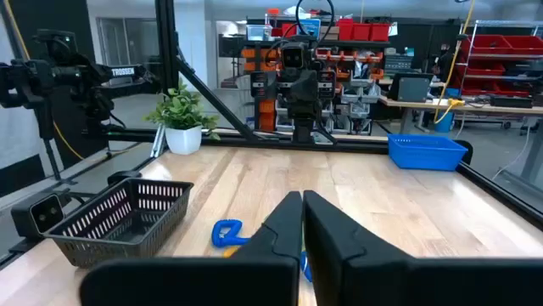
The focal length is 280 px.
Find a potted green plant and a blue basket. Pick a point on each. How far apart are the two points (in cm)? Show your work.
Potted green plant: at (176, 114), depth ≈ 64.0 cm
Blue basket: at (417, 151), depth ≈ 62.7 cm
Gap in the image plane ≈ 56.7 cm
Depth gap = 64.0 − 62.7 = 1.3 cm
Total distance = √(gap in the image plane² + depth gap²) = √(56.7² + 1.3²) = 56.7 cm
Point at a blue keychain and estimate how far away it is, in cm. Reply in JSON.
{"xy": [226, 239], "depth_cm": 36.6}
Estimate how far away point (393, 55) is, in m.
3.60
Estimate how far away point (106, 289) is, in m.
0.04
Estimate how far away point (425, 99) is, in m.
2.29
